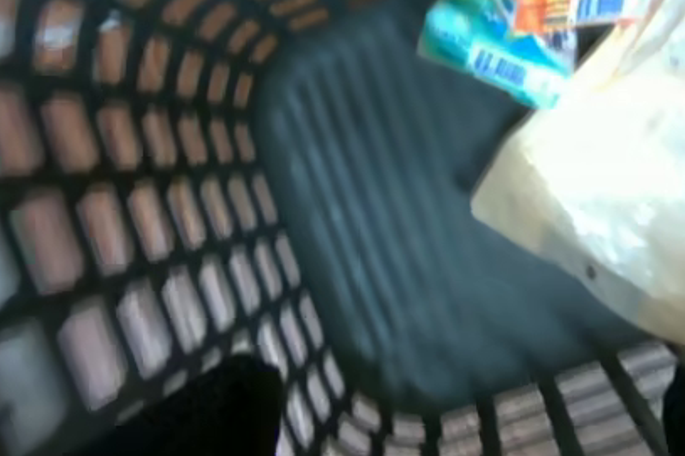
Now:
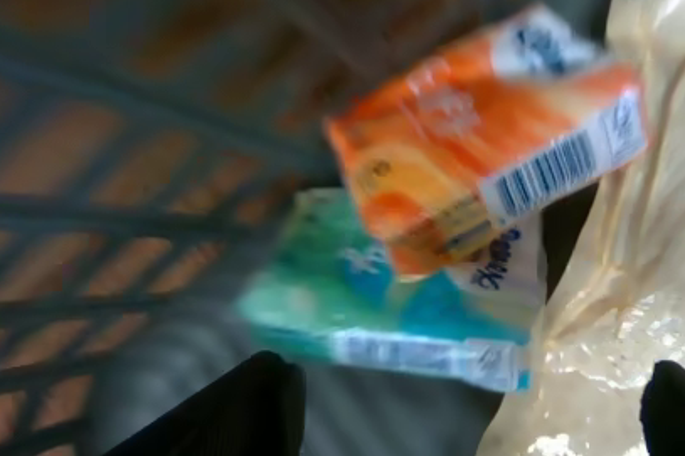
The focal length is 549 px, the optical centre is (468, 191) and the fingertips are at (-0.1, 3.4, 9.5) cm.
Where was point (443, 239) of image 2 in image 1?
[545, 16]
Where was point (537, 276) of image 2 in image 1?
[570, 61]
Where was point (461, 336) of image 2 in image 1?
[536, 66]
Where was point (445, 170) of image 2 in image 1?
out of view
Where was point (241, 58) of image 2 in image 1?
out of view
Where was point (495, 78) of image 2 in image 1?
out of view
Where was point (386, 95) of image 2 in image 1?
out of view
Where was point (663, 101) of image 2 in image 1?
out of view
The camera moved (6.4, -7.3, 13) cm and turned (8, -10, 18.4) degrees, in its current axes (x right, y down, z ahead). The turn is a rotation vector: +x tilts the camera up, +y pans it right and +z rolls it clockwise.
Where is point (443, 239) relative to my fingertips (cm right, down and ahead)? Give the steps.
Match in image 1: (545, 16)
Lens distortion: small
Without the rotation = (545, 16) rotated by (-8, 10, -18.4) degrees = (592, 62)
Shift in y = 62 - 239 = -177 px
Pixels from centre = 62 - 191 = -129 px
Depth = (focal length × move down - pixels from centre × move ahead) / shift = (549 × (-7.3) - (-129) × 13) / (-177) = (-4007.7 - (-1677)) / (-177) = -2330.7 / (-177) = 13.2 cm
Right of the camera = (x - centre x) × depth / focal length = (443 - 468) × 13.2 / 549 = -0.6 cm
Down from the camera = (y - centre y) × depth / focal length = (239 - 191) × 13.2 / 549 = 1.2 cm
From the fingertips = (right, down, depth) - fingertips = (-0.6, 1.2, 13.2) - (-0.1, 3.4, 9.5) = (-0.5, -2.2, 3.7) cm
If I closed now, would that point be between the fingertips? no
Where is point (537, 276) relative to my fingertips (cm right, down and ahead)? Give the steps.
Match in image 1: (570, 61)
Lens distortion: small
Without the rotation = (570, 61) rotated by (-8, 10, -18.4) degrees = (632, 94)
Shift in y = 94 - 276 = -182 px
Pixels from centre = 94 - 191 = -97 px
Depth = (focal length × move down - pixels from centre × move ahead) / shift = (549 × (-7.3) - (-97) × 13) / (-182) = (-4007.7 - (-1261)) / (-182) = -2746.7 / (-182) = 15.1 cm
Right of the camera = (x - centre x) × depth / focal length = (537 - 468) × 15.1 / 549 = 1.9 cm
Down from the camera = (y - centre y) × depth / focal length = (276 - 191) × 15.1 / 549 = 2.3 cm
From the fingertips = (right, down, depth) - fingertips = (1.9, 2.3, 15.1) - (-0.1, 3.4, 9.5) = (2.0, -1.1, 5.6) cm
If I closed now, would that point be between the fingertips? no
